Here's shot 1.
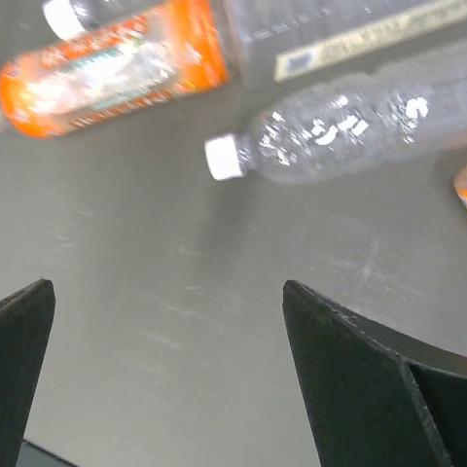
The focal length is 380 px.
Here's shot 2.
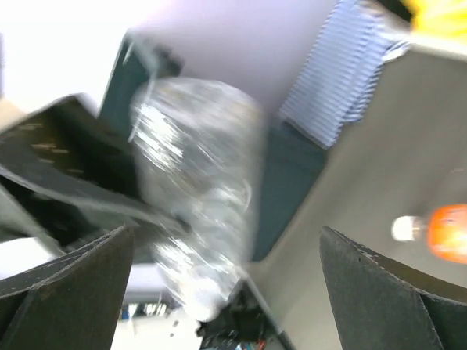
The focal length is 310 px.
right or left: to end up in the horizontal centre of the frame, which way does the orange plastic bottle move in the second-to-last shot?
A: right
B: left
A
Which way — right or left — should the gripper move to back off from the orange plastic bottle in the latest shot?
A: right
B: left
B
